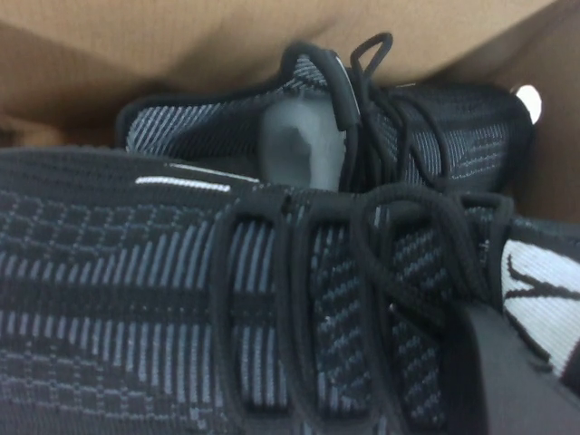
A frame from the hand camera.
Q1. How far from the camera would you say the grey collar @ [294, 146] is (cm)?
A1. It's about 27.4 cm away.

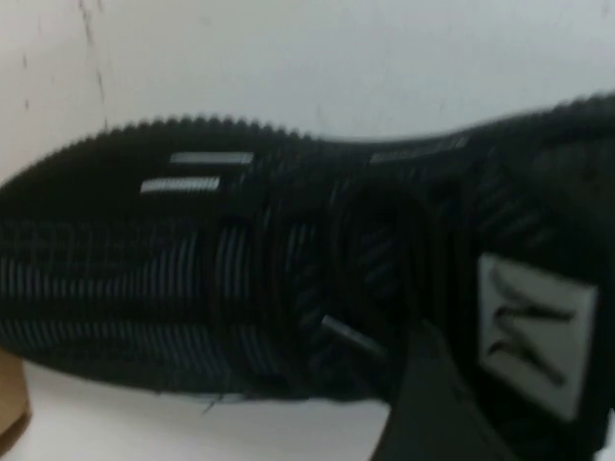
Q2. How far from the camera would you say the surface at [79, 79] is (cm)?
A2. It's about 21.7 cm away.

